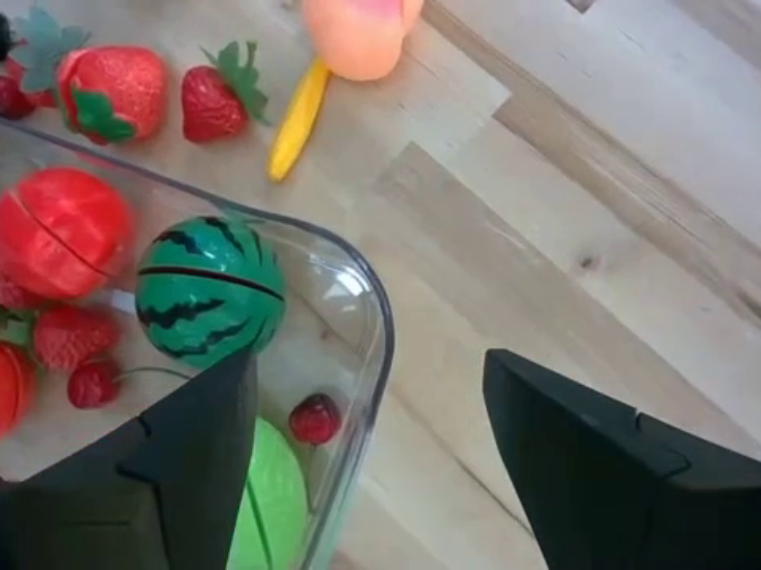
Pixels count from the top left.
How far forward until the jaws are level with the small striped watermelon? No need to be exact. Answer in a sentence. The approach-axis offset between the TCP and the small striped watermelon is 3 inches.
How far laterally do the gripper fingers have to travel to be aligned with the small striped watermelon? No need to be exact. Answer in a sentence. The left-right offset of the small striped watermelon with respect to the end effector is 2 inches left.
